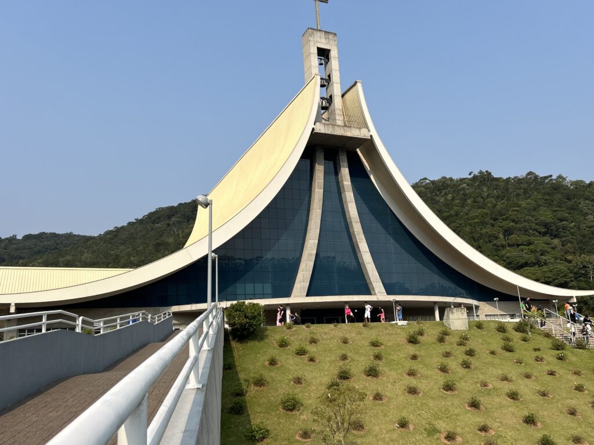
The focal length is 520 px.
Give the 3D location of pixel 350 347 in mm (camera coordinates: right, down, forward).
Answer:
(1935, 4578, 18969)

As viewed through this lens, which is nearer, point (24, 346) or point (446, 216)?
point (24, 346)

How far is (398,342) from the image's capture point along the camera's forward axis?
1980 cm

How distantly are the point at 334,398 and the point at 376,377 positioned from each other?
376cm

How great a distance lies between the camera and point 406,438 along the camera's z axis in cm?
1327

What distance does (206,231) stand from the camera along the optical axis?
3475 cm

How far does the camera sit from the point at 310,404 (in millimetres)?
14664

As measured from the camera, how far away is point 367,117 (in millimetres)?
31109

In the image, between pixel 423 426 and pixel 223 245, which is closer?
pixel 423 426

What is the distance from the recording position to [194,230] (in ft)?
144

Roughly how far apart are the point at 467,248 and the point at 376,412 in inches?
708

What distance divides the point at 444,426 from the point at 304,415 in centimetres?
374

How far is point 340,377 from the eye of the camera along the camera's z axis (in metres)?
16.3

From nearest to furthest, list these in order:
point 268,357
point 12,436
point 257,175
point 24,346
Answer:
point 12,436, point 24,346, point 268,357, point 257,175

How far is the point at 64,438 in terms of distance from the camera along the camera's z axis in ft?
3.36

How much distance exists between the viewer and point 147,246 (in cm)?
6688

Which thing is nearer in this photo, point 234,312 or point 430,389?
point 430,389

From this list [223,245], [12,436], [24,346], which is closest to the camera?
[12,436]

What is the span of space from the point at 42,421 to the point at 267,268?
22.5 metres

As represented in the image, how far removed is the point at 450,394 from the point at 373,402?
99.3 inches

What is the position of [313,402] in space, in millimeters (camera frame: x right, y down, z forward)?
(470, 5119, 14789)

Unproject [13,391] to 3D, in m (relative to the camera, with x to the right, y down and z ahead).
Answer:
(-3.78, 2.26, 6.93)

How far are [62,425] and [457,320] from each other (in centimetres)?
1911
